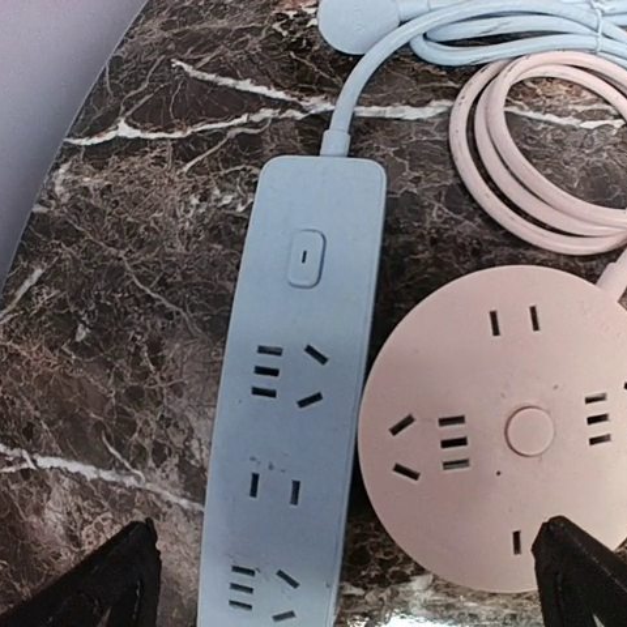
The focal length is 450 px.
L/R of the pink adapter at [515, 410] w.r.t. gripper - right
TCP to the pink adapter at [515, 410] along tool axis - 4 cm
